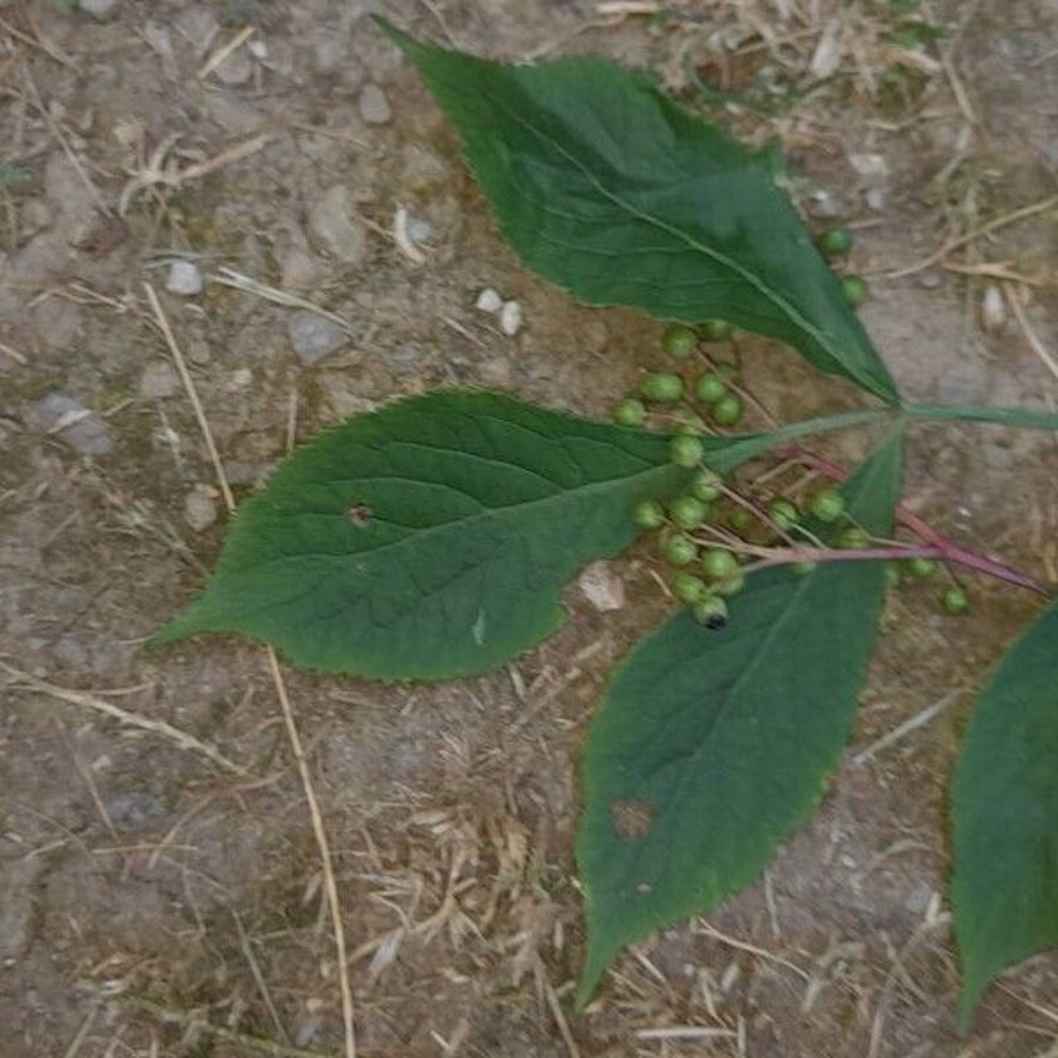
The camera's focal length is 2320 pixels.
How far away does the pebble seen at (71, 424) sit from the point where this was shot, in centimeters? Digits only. 36.6
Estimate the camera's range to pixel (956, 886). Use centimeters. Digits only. 35.6
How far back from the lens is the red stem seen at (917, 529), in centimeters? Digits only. 36.2
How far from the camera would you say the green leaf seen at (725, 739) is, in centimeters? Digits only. 35.3
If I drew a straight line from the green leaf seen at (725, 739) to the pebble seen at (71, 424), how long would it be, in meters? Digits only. 0.114
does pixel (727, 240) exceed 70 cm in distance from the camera no
